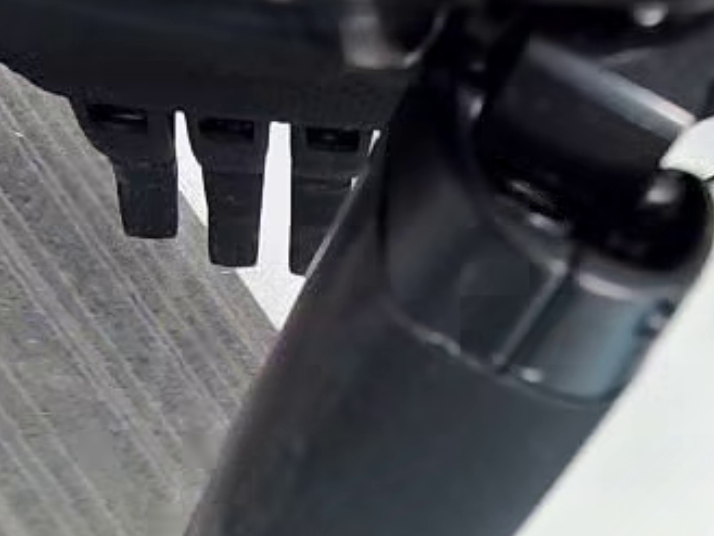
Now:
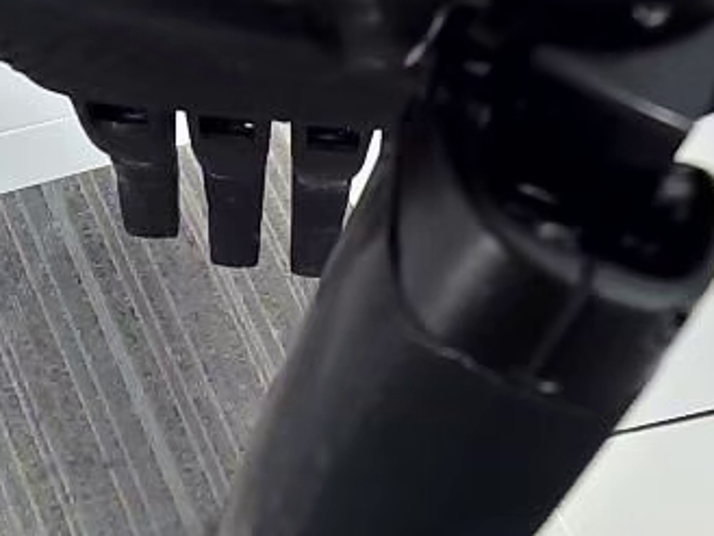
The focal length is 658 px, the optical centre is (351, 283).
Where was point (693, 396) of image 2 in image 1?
hidden
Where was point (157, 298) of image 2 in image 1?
out of view
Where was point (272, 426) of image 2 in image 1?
on the gripper
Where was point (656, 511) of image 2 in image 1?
hidden
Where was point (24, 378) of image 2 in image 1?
out of view
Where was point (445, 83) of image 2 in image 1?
on the gripper
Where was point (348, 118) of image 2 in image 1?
on the gripper
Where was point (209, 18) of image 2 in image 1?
on the gripper
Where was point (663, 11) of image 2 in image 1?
on the gripper
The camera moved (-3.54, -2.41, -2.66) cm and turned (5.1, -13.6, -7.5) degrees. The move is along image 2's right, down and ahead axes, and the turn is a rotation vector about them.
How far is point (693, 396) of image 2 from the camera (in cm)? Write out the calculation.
Match in image 1: hidden, so can't triangulate
Depth ≈ 36.5 cm
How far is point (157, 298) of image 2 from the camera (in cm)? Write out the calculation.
Match in image 1: out of view, so can't triangulate
Depth ≈ 66.0 cm
